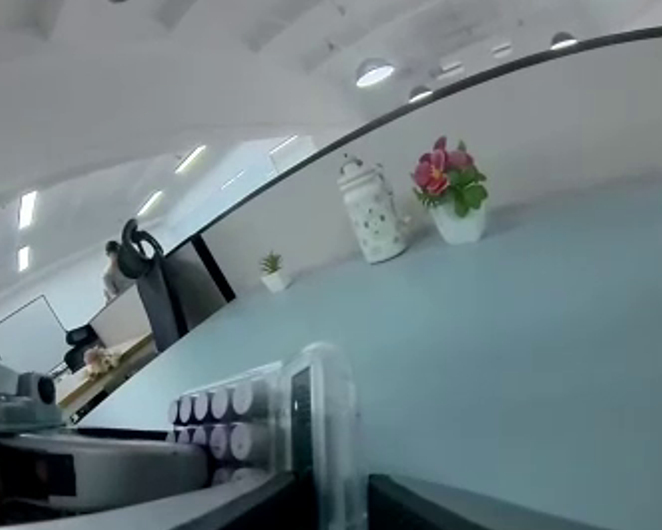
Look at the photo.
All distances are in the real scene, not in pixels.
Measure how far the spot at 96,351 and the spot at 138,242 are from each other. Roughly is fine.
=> 0.51 meters
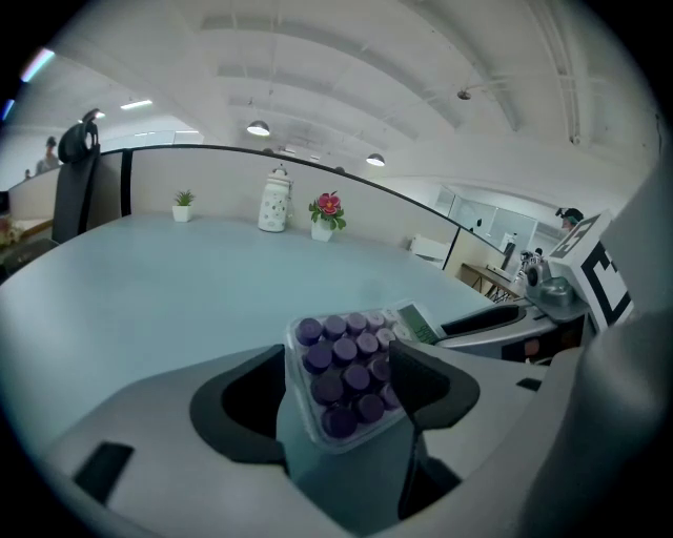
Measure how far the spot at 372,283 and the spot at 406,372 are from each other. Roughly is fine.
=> 0.23 meters
